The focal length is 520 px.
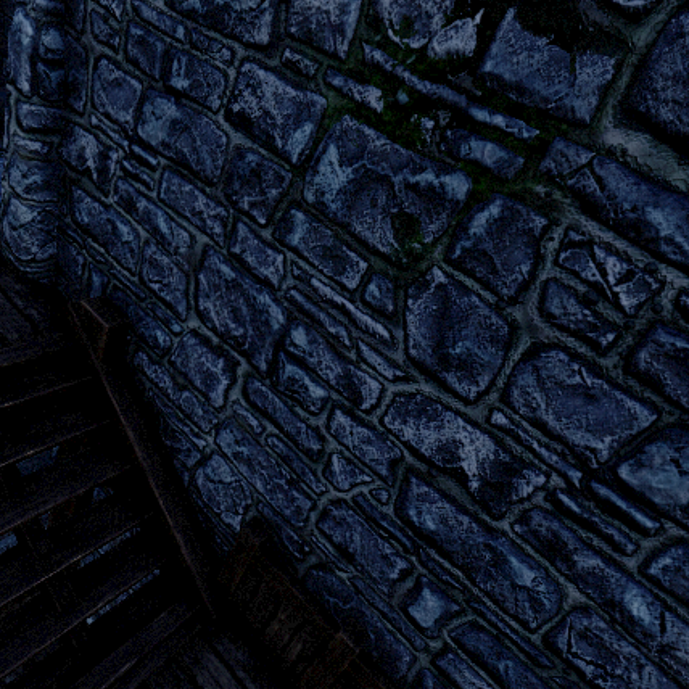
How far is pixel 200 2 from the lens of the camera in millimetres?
2893

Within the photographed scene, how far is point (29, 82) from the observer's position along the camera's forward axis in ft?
12.1

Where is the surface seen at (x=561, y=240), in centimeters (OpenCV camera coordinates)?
(90, -44, 219)

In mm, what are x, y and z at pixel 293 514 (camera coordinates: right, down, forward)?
(-360, 1180, 3611)

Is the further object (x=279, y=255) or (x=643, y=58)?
(x=279, y=255)

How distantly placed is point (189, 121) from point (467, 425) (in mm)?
2492

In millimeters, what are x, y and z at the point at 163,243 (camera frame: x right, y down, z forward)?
(-1312, -728, 3643)

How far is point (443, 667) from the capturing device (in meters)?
3.20

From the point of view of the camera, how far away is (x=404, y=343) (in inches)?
108

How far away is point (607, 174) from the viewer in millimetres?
2034

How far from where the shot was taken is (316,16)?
2.52 meters

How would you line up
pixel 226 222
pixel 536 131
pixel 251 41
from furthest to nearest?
1. pixel 226 222
2. pixel 251 41
3. pixel 536 131

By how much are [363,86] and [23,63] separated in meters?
2.80

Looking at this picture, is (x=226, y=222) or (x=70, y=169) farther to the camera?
(x=70, y=169)

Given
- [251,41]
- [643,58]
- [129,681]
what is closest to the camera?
[643,58]

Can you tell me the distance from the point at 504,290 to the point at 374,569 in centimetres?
199

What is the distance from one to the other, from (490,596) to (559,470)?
902 millimetres

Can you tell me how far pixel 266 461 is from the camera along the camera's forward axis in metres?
3.63

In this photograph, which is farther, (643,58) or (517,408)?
(517,408)

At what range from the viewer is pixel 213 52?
2.94 m

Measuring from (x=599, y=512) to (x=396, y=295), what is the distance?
4.52 feet

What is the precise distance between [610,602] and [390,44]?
2.80m

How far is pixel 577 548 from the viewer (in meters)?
2.52
